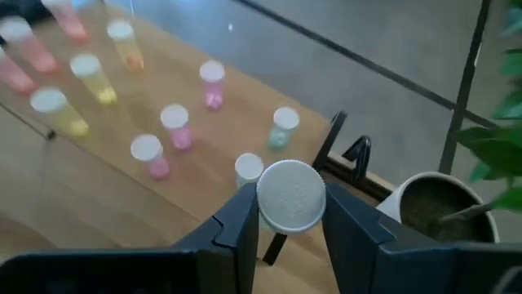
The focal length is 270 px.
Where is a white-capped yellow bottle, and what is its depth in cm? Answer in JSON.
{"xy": [50, 103], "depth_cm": 24.7}
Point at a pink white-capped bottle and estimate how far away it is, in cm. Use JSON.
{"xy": [174, 113], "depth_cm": 26.1}
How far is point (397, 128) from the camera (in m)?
1.58
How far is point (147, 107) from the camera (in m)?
0.33
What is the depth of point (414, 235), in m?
0.06
